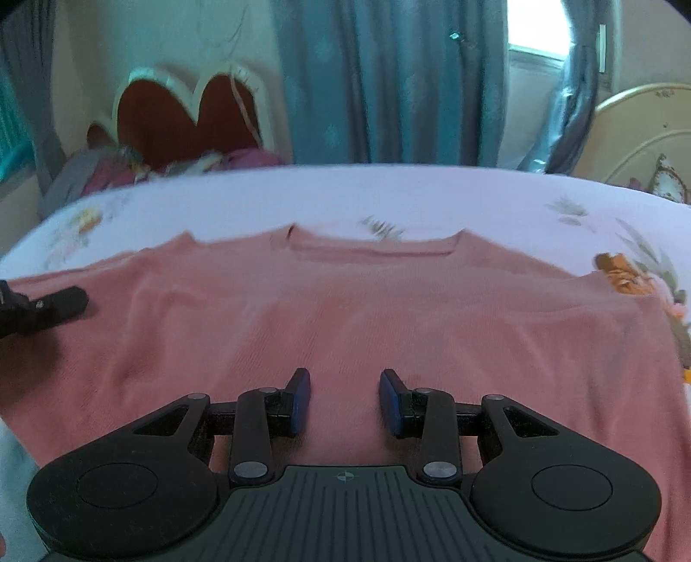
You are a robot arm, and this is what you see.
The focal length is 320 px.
the flowered bedsheet at (388, 194) camera range (inches): 14.5
Distance (the surface at (128, 405), the surface at (600, 375)) (inches): 11.8
nearer to lens (the surface at (537, 266) / the surface at (205, 211)): surface at (537, 266)
can see the pink knit shirt: Yes.
red scalloped headboard position in the image: (181, 116)
